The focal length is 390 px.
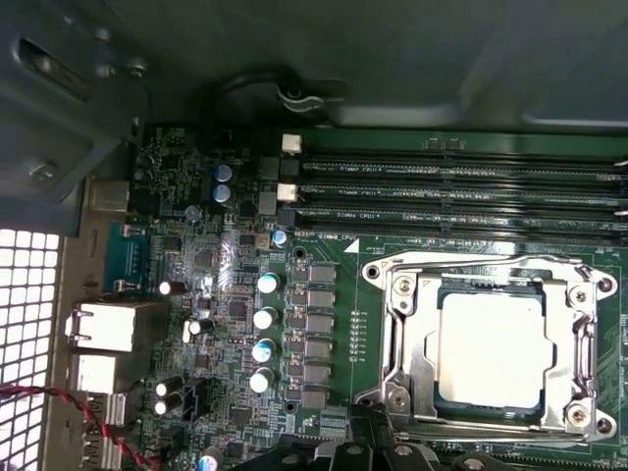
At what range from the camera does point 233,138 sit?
178mm

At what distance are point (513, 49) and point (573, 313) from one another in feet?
0.35

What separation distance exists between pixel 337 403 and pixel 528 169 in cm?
13.0

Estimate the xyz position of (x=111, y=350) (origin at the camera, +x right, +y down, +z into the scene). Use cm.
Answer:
(-8.2, 4.4, 15.5)

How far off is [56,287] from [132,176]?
61mm

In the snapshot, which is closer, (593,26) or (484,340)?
(593,26)

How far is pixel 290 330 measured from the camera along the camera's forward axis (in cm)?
17.4

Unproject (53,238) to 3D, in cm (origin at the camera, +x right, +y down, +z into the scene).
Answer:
(-9.6, -0.1, 14.2)

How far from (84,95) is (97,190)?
0.192 feet

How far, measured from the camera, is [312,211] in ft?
0.56

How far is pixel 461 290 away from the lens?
0.534 feet

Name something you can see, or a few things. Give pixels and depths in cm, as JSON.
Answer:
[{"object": "cpu cover", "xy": [417, 358], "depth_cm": 16.2}]

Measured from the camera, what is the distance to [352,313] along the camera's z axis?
0.558ft

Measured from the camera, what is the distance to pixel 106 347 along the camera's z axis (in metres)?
0.15

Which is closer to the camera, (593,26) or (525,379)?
(593,26)

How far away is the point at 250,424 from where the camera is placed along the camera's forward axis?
17.2 centimetres

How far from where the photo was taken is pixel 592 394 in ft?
0.51
